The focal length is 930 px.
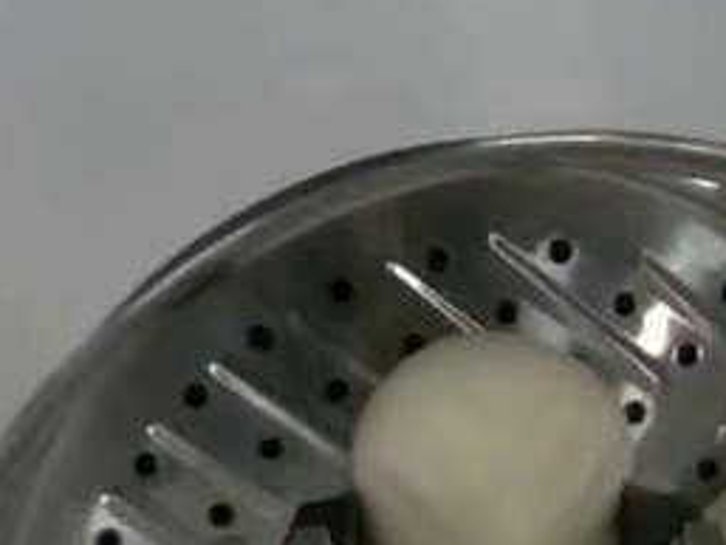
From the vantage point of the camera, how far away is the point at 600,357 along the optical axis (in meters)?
0.263

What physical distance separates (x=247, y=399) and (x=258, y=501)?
1.13 inches

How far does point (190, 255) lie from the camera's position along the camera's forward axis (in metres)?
0.179

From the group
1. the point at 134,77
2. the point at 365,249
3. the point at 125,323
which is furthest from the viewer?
the point at 134,77

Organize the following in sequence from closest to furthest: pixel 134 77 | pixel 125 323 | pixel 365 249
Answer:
1. pixel 125 323
2. pixel 365 249
3. pixel 134 77

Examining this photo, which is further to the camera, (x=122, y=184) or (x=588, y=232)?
(x=122, y=184)

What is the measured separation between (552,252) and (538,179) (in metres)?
0.021

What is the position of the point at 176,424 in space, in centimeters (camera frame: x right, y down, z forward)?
(-4.9, 4.1, 25.3)

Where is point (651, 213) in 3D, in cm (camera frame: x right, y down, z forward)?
(8.2, -1.7, 25.9)

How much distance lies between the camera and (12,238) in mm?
387

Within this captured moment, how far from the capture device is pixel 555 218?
0.258 m

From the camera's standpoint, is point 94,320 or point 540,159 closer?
point 540,159

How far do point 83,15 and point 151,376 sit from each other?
0.194 metres

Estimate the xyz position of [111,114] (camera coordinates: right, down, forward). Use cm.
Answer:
(-10.0, -6.3, 38.7)

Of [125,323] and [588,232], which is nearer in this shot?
[125,323]

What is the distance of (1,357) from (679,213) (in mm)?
275

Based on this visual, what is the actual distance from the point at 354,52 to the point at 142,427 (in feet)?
0.660

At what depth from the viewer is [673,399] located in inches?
10.47

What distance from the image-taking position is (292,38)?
1.279ft

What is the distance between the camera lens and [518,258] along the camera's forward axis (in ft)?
0.849

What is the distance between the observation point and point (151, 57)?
38.6 cm

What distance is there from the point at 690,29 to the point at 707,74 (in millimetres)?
21

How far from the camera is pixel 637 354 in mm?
264
